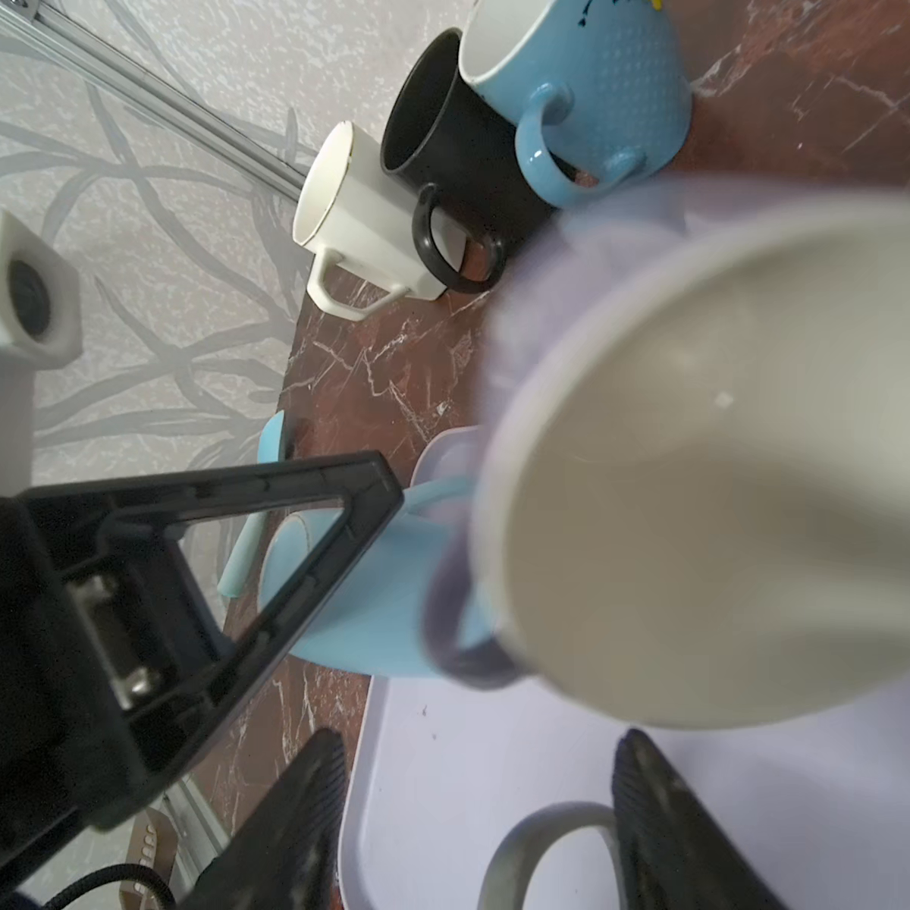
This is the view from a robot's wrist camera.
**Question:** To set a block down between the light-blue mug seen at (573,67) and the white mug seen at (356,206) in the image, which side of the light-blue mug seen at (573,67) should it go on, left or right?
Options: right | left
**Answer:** left

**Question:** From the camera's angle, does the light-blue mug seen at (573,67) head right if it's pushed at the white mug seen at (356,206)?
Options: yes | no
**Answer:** no

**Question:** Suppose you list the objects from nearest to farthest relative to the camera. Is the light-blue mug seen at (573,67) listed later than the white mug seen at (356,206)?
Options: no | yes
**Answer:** no

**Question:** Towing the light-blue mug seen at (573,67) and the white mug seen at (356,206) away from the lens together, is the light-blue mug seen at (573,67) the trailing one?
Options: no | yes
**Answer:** yes

